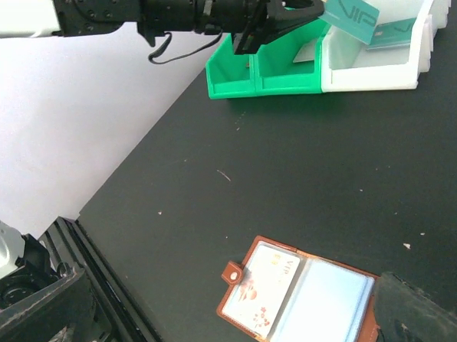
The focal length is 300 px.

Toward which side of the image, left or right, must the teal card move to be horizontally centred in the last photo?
left
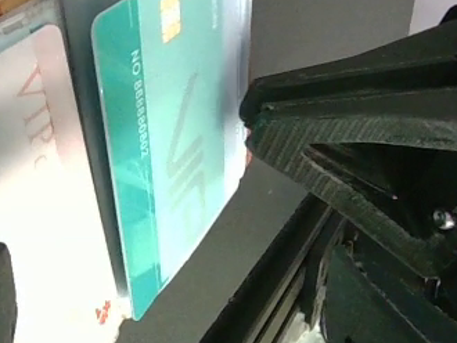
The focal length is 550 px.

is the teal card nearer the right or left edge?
left
